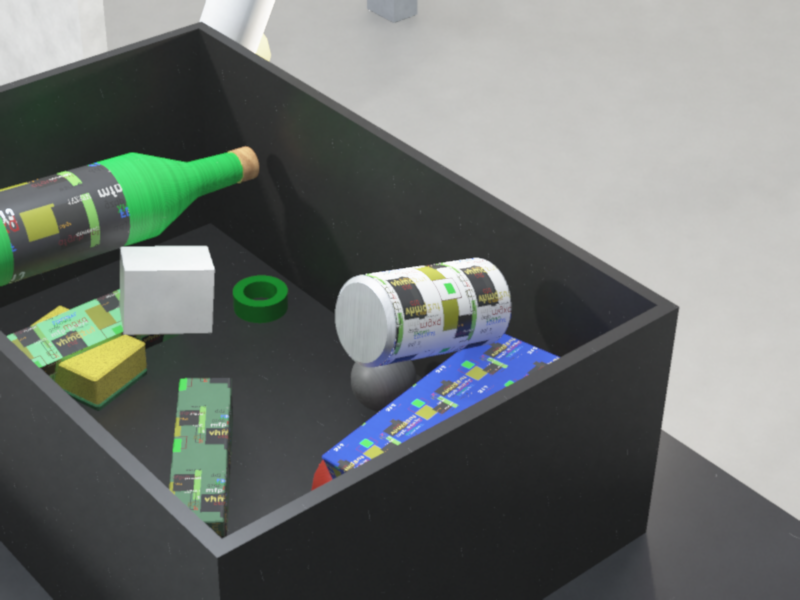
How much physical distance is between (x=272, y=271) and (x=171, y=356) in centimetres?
16.1

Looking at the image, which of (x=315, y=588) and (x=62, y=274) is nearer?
(x=315, y=588)

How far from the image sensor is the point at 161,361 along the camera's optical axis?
1417 millimetres

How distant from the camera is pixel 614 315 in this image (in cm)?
116.7

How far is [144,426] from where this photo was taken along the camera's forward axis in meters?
1.343

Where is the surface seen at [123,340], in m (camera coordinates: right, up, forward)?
(-0.243, -0.036, 1.383)

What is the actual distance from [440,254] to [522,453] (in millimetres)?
280

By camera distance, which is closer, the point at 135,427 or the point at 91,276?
the point at 135,427

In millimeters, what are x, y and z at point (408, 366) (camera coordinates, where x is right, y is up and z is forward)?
(7, -57, 1342)

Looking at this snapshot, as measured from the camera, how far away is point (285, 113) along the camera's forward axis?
55.89 inches

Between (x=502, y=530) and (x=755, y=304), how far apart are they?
166.1 cm

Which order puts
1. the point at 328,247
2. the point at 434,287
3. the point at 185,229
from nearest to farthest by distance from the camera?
the point at 434,287, the point at 328,247, the point at 185,229

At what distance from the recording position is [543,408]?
3.505 feet

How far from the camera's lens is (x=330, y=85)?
3.297 m

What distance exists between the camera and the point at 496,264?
1257mm

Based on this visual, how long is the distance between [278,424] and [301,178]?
0.236m

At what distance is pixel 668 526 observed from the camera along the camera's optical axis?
1258 millimetres
